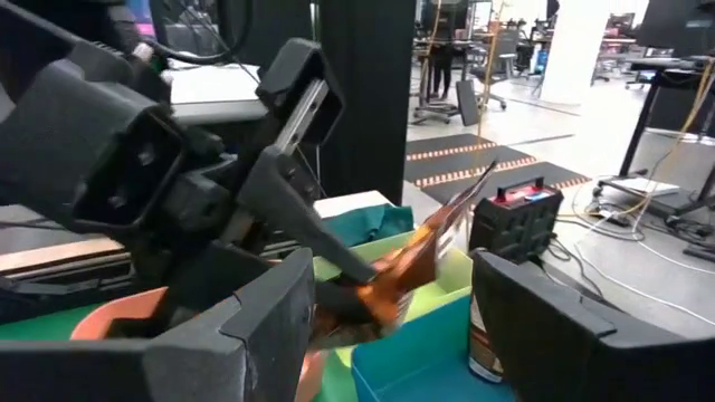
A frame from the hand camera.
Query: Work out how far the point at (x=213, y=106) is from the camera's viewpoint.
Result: About 31.7 in.
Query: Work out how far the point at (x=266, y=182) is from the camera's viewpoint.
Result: About 6.0 in.
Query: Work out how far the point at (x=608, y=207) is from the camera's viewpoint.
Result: About 103.1 in.
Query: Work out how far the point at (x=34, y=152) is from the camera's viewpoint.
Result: About 4.5 in.
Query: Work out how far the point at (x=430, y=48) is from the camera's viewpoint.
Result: About 174.1 in.
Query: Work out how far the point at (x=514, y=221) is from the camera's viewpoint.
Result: About 72.0 in.
